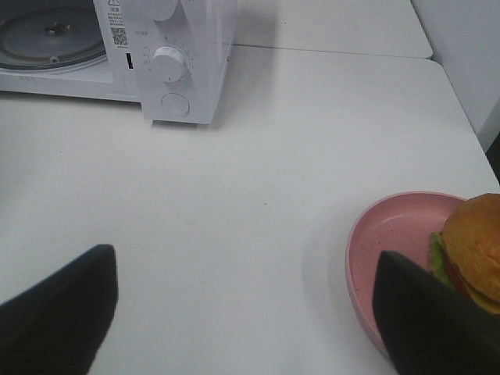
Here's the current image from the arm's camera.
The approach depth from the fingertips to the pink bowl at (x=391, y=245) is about 9.5 inches.
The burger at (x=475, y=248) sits 9.7 inches from the gripper's fingertips.
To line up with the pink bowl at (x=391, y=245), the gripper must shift right.
